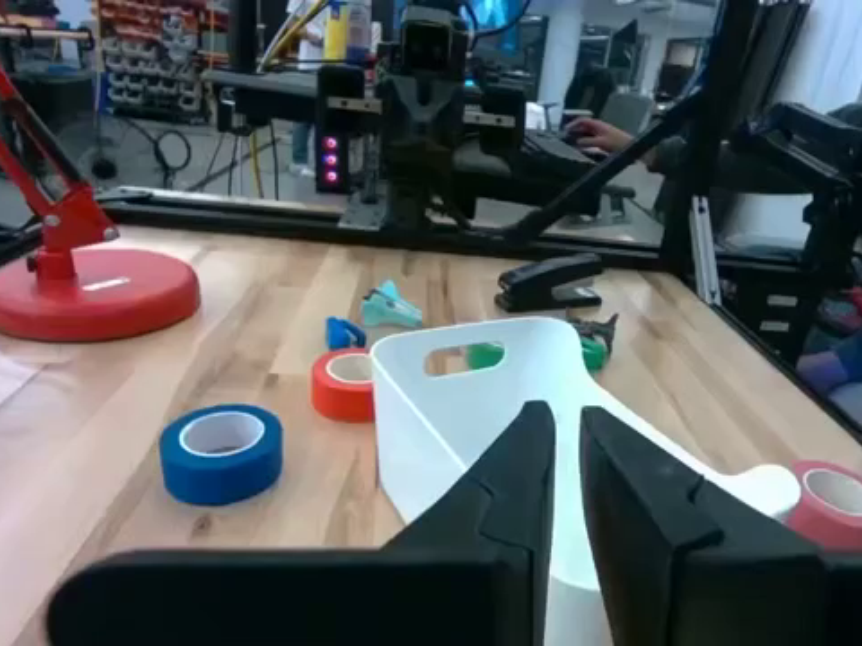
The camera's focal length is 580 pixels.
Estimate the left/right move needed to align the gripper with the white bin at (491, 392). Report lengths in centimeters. 2.4 cm to the left.
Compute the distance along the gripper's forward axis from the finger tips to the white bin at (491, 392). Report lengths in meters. 0.220 m.
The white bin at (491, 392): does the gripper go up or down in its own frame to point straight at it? Down.
